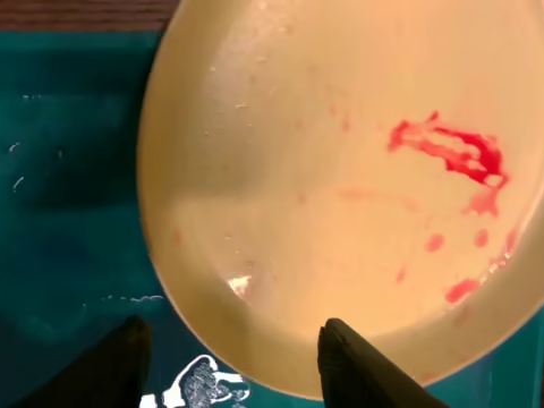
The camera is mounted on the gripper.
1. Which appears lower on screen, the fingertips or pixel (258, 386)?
pixel (258, 386)
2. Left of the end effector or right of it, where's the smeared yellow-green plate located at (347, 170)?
right
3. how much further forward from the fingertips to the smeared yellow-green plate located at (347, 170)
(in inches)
2.3
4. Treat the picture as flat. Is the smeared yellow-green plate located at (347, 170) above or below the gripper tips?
above
